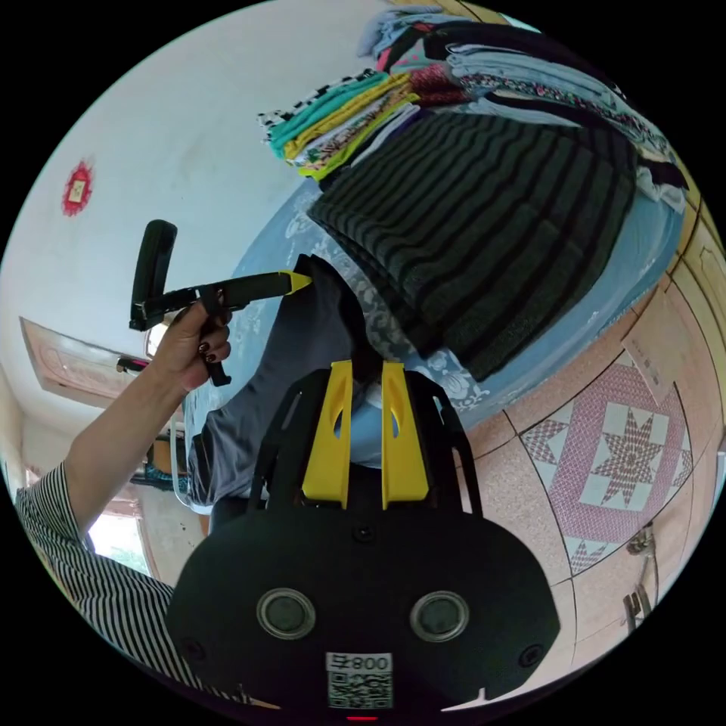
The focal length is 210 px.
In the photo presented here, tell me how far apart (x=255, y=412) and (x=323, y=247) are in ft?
1.777

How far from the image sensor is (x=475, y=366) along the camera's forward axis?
0.664ft

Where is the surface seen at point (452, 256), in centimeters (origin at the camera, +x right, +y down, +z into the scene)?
(10.5, -13.6, 22.6)

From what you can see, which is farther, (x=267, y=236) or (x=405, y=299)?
(x=267, y=236)

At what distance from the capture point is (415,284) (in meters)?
0.220

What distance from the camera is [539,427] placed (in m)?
0.825

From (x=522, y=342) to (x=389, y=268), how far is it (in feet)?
0.583

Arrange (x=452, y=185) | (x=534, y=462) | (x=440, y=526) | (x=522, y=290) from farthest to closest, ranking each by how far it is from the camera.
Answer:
(x=534, y=462) → (x=452, y=185) → (x=522, y=290) → (x=440, y=526)

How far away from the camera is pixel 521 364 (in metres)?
0.297

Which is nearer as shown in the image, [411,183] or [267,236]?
[411,183]

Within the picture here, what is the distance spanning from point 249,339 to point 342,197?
0.571 meters

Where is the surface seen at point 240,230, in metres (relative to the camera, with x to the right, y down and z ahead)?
(-0.763, -0.844, 1.004)

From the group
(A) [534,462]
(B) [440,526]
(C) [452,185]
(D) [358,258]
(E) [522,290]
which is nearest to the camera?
(B) [440,526]

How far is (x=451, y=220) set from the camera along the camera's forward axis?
0.237m

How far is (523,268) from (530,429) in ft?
3.345

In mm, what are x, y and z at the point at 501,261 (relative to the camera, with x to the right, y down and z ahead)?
(151, -121, 193)

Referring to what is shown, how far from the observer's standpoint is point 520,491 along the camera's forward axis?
0.800 m

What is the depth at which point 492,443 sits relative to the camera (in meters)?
0.945

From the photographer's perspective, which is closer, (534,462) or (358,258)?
(358,258)

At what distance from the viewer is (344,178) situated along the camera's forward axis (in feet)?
1.262

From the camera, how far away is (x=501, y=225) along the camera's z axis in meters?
0.196

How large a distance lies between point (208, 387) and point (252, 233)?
3.118ft

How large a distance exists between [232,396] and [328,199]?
0.727 metres
